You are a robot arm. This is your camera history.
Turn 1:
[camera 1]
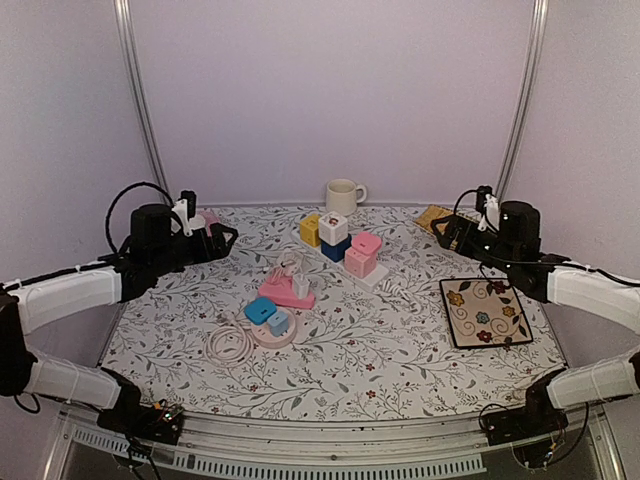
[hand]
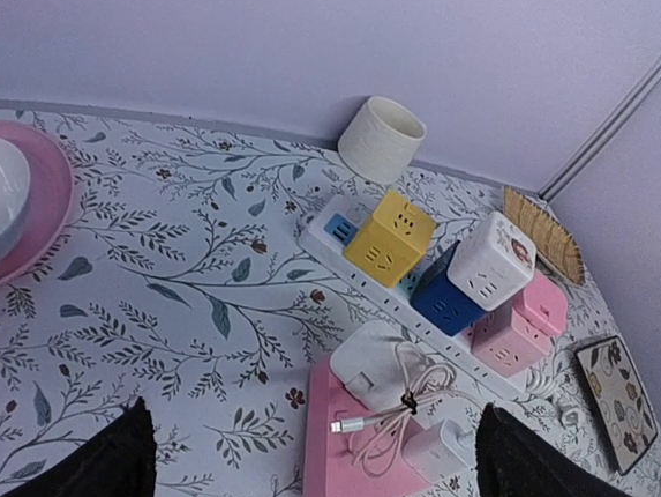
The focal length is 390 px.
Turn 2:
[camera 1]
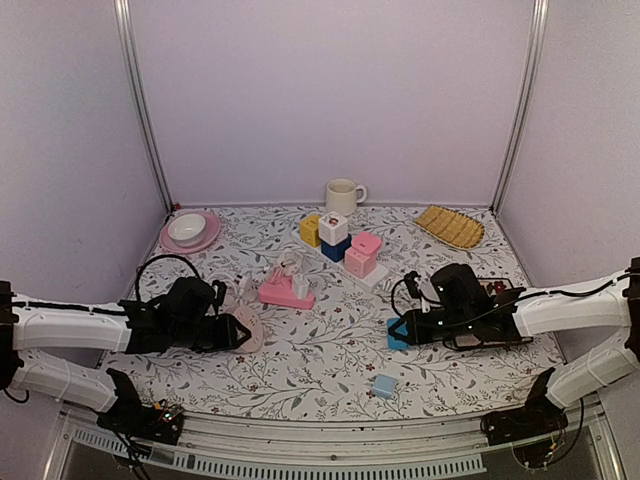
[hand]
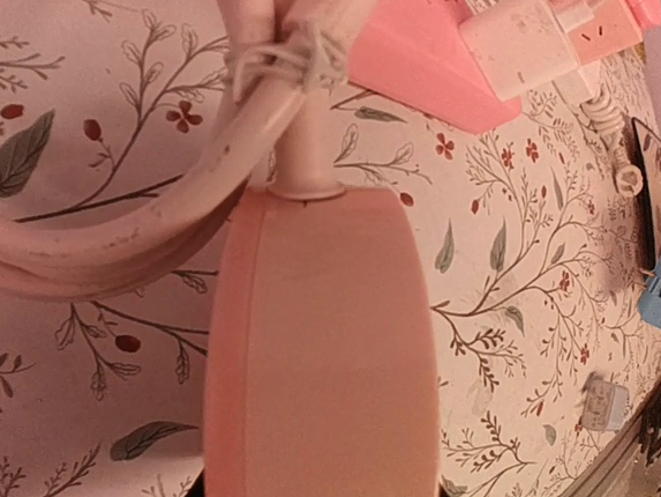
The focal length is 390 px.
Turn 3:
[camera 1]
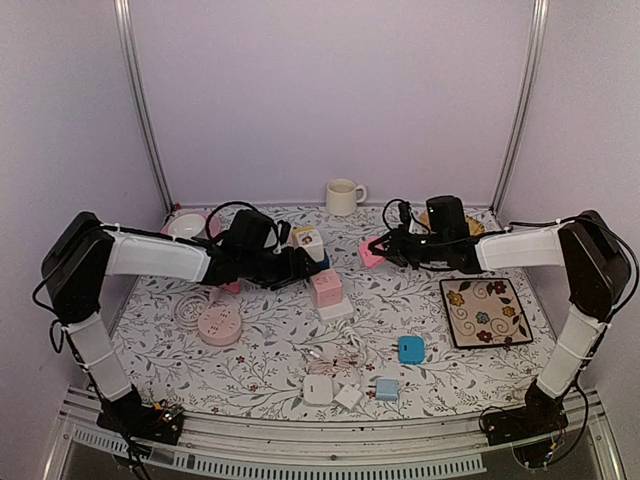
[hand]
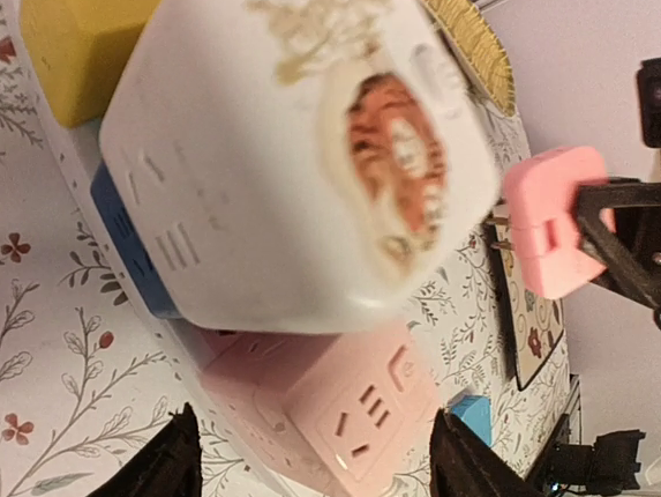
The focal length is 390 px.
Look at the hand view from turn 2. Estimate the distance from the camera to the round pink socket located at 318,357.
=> Around 59 millimeters.
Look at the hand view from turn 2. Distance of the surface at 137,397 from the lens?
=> Estimated at 112 millimeters.
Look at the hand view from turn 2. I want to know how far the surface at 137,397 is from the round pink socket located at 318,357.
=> They're about 87 millimeters apart.
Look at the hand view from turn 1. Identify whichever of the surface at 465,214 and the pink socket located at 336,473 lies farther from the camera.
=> the surface at 465,214
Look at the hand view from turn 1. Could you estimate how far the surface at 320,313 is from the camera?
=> Approximately 364 millimeters.
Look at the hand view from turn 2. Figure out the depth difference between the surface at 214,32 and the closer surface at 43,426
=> 39 millimeters, approximately.
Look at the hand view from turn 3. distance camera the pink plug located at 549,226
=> Somewhere near 164 millimeters.
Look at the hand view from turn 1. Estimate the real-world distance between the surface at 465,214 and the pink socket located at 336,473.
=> Around 464 millimeters, point to point.
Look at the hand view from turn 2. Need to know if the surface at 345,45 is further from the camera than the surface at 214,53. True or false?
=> false
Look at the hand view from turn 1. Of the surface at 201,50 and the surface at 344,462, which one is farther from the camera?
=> The surface at 201,50 is further away.
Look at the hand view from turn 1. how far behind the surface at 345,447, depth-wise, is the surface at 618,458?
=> Roughly 153 millimeters farther from the camera.
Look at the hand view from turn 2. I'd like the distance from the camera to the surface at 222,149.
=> About 69 millimeters from the camera.
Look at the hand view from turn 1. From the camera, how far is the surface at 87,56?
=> I'd say 350 millimeters.
